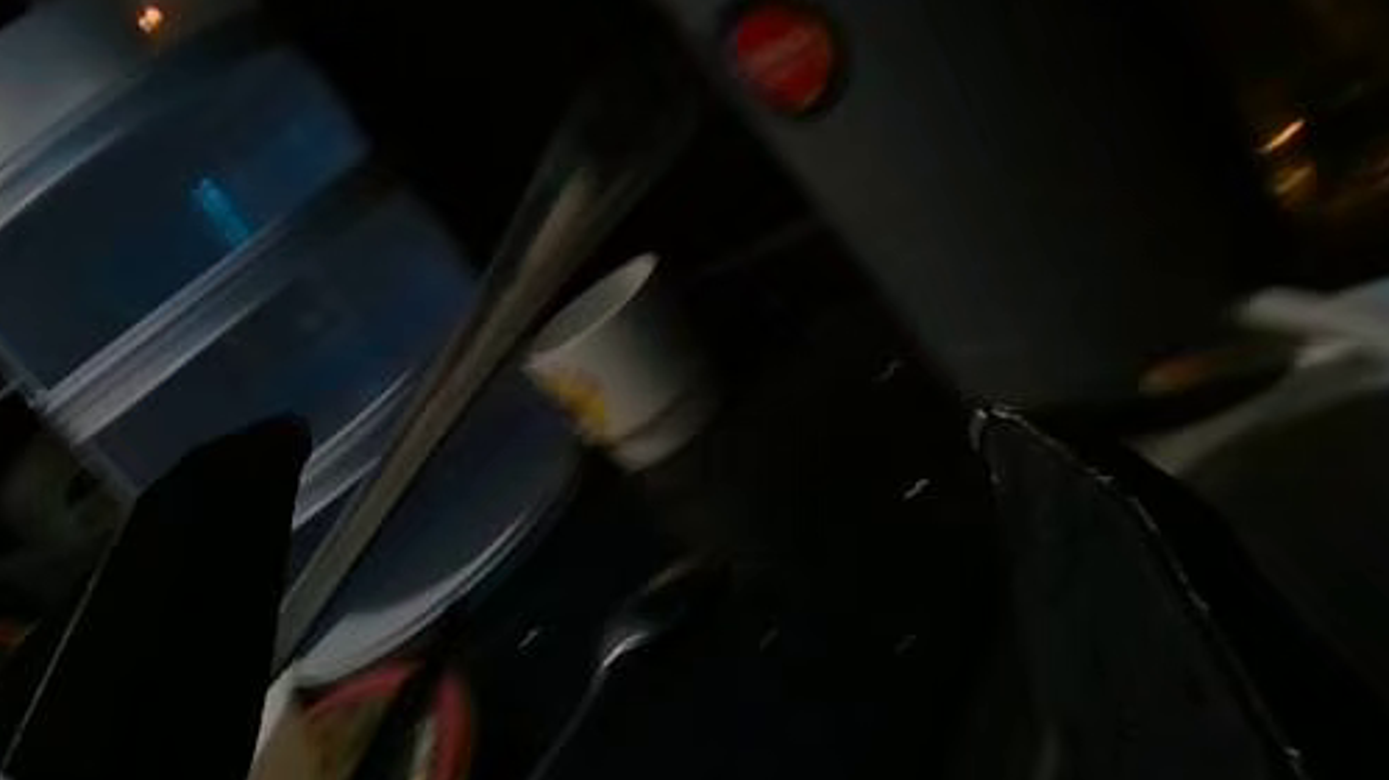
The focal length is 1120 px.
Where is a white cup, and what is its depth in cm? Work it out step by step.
Position in the image: (610, 357)
Edges: (569, 411), (685, 333)
Size in the image = √((685 - 569)² + (411 - 333)²) = 140 px
True size ≈ 7.3 cm
Depth = focal length × true size / size in the image = 1120 × 7.3 / 140 = 58.4 cm
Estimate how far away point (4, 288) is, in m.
0.560
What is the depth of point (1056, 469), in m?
0.092
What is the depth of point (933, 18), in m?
0.342
